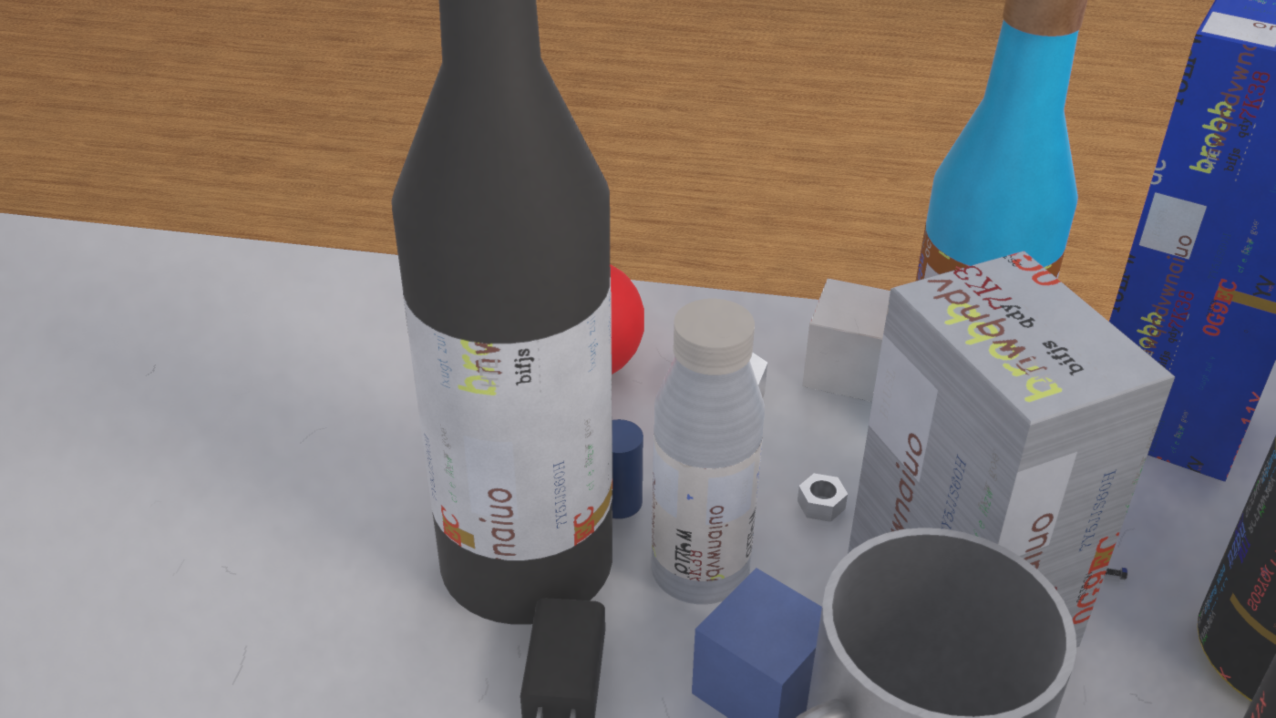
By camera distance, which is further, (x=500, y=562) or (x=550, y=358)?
(x=500, y=562)

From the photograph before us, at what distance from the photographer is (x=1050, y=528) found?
463mm

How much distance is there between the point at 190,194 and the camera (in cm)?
200.3

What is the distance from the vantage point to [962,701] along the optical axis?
47.4 cm

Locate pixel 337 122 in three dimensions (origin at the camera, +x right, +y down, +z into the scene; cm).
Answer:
(-51.0, -40.1, 218.3)

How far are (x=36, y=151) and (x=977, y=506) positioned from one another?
201.5 centimetres

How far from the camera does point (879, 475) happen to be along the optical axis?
0.522 metres

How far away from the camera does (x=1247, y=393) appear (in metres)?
0.574

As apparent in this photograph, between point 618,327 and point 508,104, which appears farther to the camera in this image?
point 618,327

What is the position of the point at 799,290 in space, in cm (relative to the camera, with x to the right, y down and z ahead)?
(22.9, -9.7, 181.9)

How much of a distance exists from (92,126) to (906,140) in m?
1.367

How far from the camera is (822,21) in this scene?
8.229 ft

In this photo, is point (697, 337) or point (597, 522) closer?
point (697, 337)

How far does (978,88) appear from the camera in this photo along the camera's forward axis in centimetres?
229.5

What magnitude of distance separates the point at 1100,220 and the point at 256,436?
1.629 metres

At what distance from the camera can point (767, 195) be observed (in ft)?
6.605

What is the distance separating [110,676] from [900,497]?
0.324m

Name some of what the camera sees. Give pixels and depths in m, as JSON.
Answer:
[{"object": "box", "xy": [1009, 421], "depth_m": 0.429}, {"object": "nut", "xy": [822, 489], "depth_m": 0.595}]
